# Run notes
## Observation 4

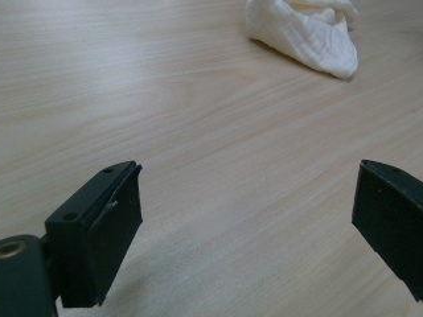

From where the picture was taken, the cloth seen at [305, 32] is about 253 millimeters away.
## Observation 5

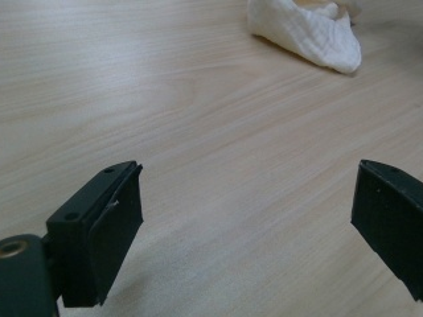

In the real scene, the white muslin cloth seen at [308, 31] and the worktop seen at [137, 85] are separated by 161 millimeters, point to point.
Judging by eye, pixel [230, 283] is 126 millimeters from the camera.
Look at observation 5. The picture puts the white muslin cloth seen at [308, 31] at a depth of 252 millimeters.
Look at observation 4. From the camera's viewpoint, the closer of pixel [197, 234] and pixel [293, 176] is pixel [197, 234].
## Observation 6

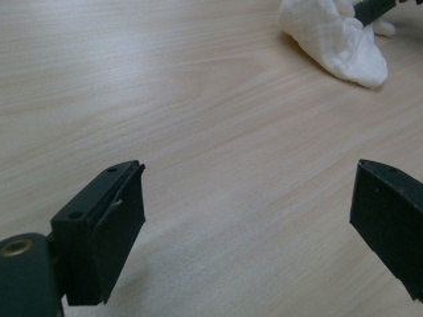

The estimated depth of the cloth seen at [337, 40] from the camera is 234 millimeters.
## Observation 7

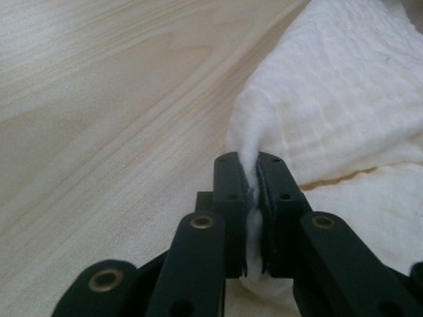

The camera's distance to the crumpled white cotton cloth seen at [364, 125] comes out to 126 millimeters.
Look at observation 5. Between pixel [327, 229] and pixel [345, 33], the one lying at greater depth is pixel [345, 33].
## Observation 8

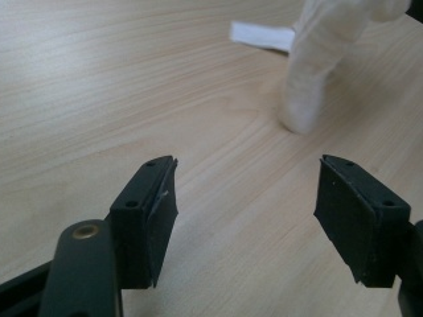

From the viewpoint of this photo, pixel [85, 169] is 147 millimeters away.
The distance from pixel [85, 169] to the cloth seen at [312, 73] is 150 millimeters.
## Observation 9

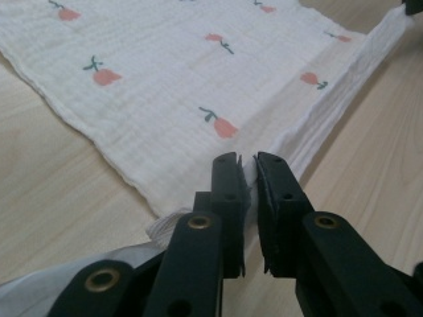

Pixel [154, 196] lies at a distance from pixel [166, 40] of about 139 millimeters.
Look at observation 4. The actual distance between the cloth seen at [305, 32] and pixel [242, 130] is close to 128 millimeters.
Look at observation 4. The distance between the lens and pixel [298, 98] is 228 millimeters.
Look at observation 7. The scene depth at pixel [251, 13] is 186 millimeters.
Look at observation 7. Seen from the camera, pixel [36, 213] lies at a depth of 102 millimeters.
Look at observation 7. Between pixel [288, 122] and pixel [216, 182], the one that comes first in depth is pixel [216, 182].
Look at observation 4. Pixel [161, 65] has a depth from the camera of 220 millimeters.
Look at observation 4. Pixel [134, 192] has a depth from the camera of 89 millimeters.
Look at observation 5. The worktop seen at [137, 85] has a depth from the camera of 197 millimeters.
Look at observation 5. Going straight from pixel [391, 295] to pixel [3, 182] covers 194 millimeters.
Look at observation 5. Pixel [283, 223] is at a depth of 150 millimeters.
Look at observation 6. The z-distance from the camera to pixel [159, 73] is 202 millimeters.
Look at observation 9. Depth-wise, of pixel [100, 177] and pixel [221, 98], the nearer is pixel [100, 177].
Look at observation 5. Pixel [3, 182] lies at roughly 137 millimeters from the camera.
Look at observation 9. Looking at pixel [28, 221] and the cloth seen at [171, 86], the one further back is the cloth seen at [171, 86].
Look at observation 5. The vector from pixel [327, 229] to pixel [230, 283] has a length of 62 millimeters.
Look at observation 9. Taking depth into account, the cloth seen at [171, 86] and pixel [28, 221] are 116 millimeters apart.
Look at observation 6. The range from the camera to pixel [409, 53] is 298 millimeters.
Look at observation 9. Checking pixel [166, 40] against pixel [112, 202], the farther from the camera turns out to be pixel [166, 40].
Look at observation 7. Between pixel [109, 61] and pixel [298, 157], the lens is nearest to pixel [298, 157].
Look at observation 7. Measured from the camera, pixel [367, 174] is 120 millimeters away.
